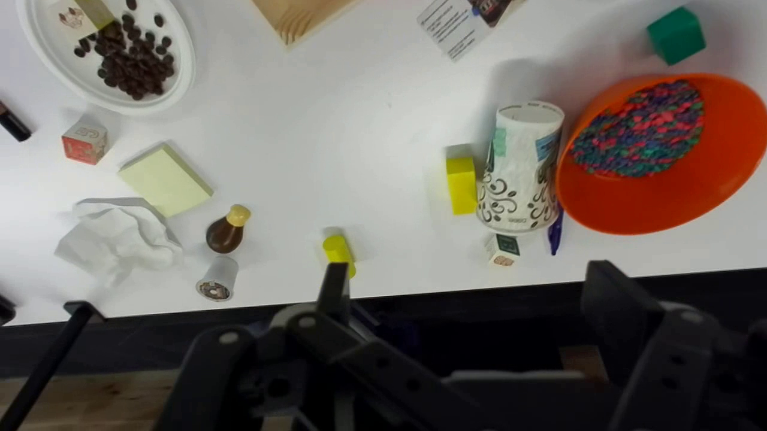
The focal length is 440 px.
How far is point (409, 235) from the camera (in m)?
0.581
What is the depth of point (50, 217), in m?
0.571
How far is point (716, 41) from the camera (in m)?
0.385
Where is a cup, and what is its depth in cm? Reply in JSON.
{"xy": [519, 174], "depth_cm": 41.1}
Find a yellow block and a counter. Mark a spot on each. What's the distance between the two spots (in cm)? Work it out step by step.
Yellow block: at (461, 188), depth ≈ 47.9 cm
Counter: at (359, 150), depth ≈ 48.4 cm
Offset in the image plane ≈ 11.9 cm
Depth offset = 48.4 - 47.9 = 0.5 cm
Total distance = √(offset in the image plane² + depth offset²) = √(11.9² + 0.5²) = 11.9 cm
